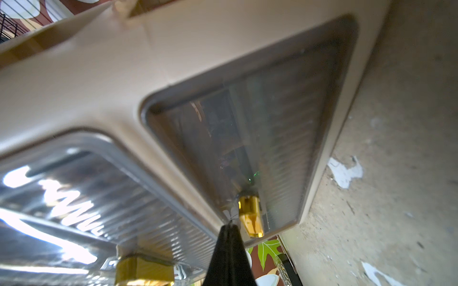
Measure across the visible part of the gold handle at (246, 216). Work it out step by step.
True size: about 1.3 cm
Edges: (239, 218), (260, 215)
Size in the image = sqrt((260 - 239)^2 + (218 - 215)^2) = 21 px
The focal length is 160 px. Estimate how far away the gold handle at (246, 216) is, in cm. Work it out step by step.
Distance from the camera = focal length * true size / size in the image = 160 * 1.3 / 21 = 9.9 cm
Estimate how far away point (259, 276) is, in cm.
59.4
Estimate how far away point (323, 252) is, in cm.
18.4
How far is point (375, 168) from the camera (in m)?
0.08
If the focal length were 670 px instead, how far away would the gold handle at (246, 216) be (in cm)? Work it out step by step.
Distance from the camera = focal length * true size / size in the image = 670 * 1.3 / 21 = 41.5 cm
